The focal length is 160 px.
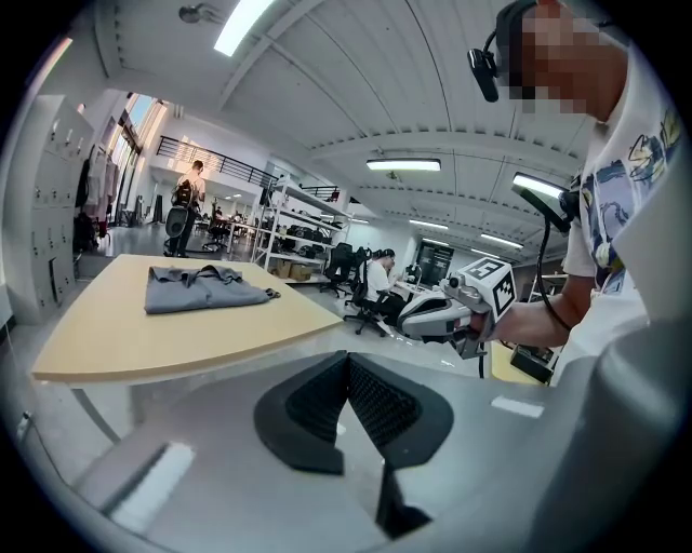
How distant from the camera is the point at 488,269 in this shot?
8.12 inches

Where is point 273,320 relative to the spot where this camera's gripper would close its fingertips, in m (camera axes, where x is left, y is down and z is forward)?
(0.263, 0.120, 0.442)

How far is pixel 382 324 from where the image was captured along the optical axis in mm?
2208

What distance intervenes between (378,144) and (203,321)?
9.078 feet

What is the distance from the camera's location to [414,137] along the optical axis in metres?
1.69

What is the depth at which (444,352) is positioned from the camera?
2142 mm

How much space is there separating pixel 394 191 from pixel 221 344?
443.3cm

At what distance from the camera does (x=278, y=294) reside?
0.78 meters

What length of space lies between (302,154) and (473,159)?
305.3 centimetres

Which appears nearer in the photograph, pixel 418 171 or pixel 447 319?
pixel 447 319

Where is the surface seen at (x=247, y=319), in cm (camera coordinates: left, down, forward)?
(32.7, 15.9, 49.5)

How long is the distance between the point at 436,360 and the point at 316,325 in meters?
2.15

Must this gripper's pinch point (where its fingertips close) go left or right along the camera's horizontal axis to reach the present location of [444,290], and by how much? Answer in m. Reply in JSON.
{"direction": "right", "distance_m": 0.173}

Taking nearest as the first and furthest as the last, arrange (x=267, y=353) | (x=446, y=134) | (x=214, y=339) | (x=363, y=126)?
1. (x=214, y=339)
2. (x=267, y=353)
3. (x=446, y=134)
4. (x=363, y=126)

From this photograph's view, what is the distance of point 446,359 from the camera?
1.97 m

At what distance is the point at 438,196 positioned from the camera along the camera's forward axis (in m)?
3.20

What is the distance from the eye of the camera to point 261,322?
1.673 feet

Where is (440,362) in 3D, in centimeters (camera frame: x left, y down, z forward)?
(-133.6, 124.2, 188.4)

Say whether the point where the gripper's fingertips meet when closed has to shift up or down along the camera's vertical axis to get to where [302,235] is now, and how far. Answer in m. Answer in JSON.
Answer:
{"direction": "up", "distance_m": 0.789}

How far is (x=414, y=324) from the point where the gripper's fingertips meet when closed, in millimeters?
142

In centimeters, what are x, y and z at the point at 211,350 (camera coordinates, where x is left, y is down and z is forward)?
(31.9, 18.9, 30.8)

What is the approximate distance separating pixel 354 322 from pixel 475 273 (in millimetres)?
2338

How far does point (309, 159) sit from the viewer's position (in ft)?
9.86

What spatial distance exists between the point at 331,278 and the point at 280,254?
3.650ft

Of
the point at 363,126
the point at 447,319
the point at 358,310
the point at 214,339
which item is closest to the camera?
the point at 447,319

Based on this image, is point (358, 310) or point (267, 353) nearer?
point (267, 353)

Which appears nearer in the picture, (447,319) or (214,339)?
(447,319)
